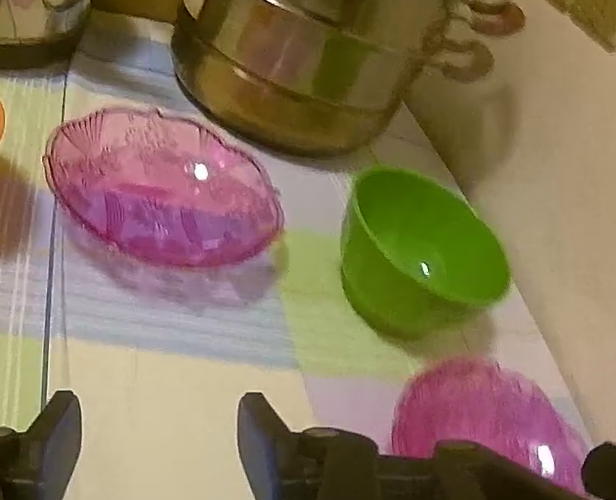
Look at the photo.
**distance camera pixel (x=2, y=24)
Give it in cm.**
50.3

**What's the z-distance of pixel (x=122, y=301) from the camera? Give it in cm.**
39.9

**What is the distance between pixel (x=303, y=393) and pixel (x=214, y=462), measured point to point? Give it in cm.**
8.8

